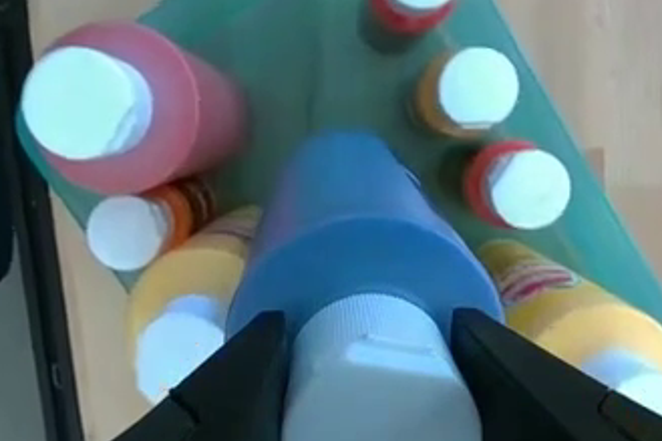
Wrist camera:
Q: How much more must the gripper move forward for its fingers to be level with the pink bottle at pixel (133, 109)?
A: 6.7 cm.
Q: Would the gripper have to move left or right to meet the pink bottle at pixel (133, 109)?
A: Left.
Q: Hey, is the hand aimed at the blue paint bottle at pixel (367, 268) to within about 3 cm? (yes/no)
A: Yes.
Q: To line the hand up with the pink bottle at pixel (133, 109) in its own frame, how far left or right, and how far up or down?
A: 5.7 cm left; 2.7 cm up.
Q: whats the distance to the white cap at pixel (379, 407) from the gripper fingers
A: 2.2 cm.
